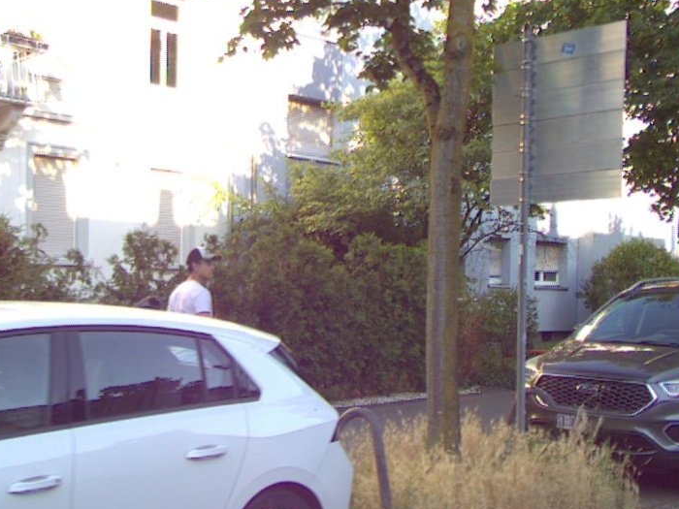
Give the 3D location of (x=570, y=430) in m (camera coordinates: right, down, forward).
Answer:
(1.63, 1.23, 7.29)

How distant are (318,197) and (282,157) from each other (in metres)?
4.17

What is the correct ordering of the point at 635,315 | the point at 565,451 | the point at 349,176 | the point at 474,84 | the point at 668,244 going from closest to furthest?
the point at 565,451
the point at 474,84
the point at 635,315
the point at 349,176
the point at 668,244

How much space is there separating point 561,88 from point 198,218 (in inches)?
531

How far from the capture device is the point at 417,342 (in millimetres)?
13761

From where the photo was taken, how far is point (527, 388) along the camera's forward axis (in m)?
7.46

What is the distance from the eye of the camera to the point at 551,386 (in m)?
7.47

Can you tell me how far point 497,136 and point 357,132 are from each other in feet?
38.7

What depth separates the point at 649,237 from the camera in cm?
2991

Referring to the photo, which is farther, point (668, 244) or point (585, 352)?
point (668, 244)

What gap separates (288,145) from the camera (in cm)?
2218

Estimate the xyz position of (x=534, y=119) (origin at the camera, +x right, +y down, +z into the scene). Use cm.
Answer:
(141, -96, 756)

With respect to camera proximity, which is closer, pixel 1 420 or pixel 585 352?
pixel 1 420

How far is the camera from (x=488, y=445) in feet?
23.5

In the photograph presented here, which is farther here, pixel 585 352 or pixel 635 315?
pixel 635 315

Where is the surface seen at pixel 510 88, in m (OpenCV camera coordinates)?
(1.25, -1.21, 7.69)

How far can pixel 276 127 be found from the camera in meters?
21.8

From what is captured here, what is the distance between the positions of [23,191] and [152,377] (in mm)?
13230

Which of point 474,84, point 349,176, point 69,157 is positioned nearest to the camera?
point 474,84

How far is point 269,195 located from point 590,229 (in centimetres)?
1500

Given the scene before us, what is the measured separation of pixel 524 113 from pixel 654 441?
8.38ft

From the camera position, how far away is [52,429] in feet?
16.9

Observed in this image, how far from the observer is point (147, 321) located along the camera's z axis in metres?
4.14
